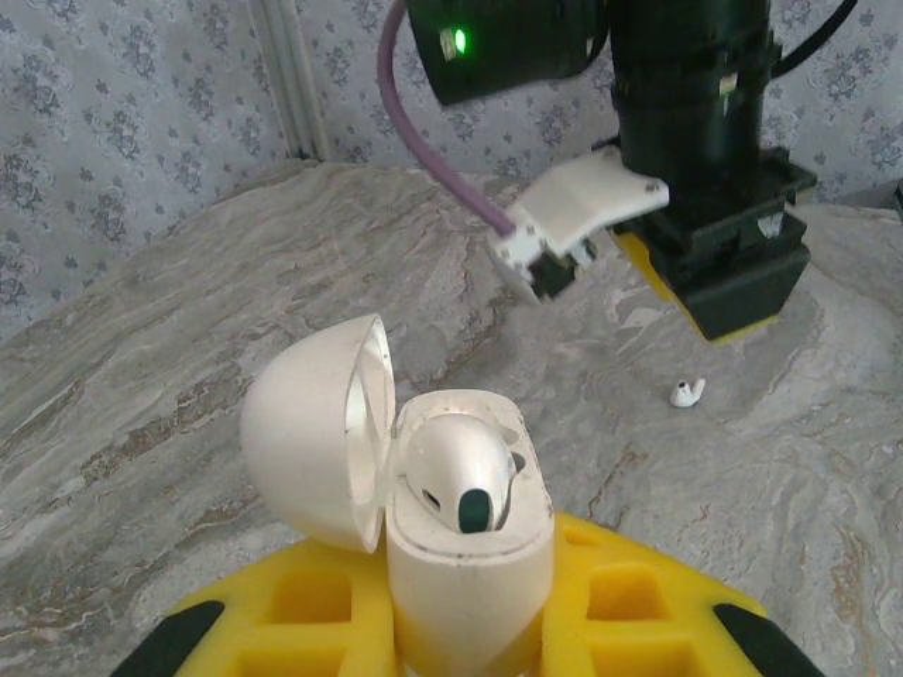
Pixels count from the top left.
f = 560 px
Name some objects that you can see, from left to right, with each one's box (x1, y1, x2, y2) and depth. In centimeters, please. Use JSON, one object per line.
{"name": "white earbud", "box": [404, 413, 518, 533], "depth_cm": 6.1}
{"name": "white earbud", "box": [670, 378, 705, 408], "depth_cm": 34.6}

